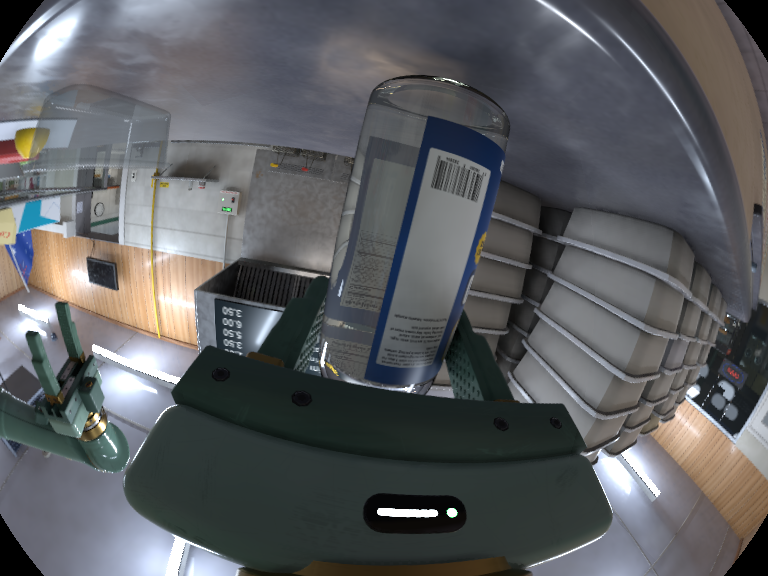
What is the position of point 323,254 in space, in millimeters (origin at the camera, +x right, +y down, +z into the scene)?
(-515, -285, 2236)

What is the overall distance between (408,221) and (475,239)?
0.029m

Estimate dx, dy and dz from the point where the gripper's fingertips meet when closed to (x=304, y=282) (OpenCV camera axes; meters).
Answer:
(-0.662, -0.056, 2.012)

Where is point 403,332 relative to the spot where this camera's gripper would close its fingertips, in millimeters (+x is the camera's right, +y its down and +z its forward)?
(5, 7, -51)

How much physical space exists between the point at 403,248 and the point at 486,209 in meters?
0.037

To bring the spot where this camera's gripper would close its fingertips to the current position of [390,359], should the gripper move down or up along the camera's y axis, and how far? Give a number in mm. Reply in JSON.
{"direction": "down", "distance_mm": 18}

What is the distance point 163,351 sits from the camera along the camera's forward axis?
210.5 centimetres

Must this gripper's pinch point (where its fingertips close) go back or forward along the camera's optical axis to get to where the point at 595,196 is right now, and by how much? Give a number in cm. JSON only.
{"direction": "forward", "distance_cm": 3.1}

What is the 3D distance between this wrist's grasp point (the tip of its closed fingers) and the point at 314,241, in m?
2.156

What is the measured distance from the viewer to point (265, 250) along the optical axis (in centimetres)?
215.0

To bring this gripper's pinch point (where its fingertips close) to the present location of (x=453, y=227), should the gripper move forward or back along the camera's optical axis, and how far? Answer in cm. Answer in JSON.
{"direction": "back", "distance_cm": 6.2}

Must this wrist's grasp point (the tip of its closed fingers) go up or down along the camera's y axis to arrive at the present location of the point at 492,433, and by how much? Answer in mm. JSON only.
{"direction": "down", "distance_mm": 26}

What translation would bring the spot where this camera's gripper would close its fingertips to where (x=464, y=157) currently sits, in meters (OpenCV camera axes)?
(0.025, -0.055, -0.070)

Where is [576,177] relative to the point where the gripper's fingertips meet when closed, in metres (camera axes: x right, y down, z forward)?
(0.150, -0.098, 0.009)

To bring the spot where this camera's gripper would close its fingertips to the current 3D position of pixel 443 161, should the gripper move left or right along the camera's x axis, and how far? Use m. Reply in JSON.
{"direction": "right", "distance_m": 0.018}

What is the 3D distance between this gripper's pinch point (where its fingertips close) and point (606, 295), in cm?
22.3

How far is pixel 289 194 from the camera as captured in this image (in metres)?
2.025

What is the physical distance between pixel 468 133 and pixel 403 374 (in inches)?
3.81

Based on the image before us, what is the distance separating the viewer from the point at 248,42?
7.3 cm

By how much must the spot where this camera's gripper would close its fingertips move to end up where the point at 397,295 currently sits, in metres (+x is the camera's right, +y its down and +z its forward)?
(0.003, -0.007, -0.056)
